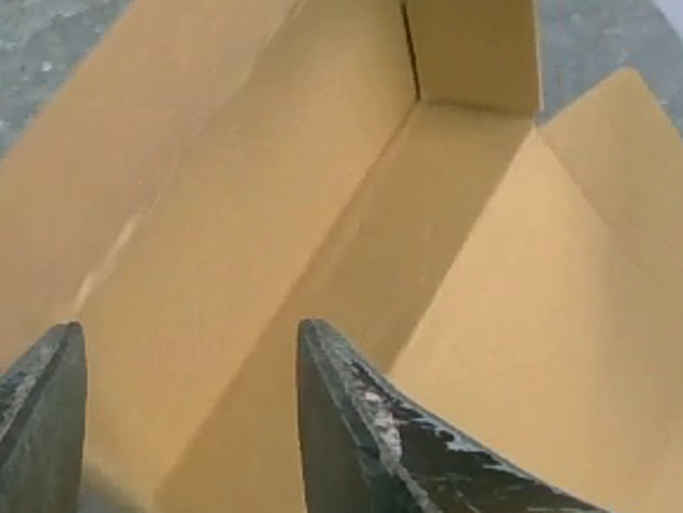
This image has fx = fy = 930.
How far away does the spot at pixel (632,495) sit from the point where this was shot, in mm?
500 mm, roughly.
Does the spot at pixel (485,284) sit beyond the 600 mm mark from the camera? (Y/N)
N
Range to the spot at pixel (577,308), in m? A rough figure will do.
The depth is 0.47 m.
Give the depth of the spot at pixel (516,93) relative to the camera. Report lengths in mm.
Approximately 430 mm.
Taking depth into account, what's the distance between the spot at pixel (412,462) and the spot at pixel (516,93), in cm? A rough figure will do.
Around 36 cm, point to point.
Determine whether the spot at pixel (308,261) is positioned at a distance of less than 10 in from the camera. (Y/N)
N
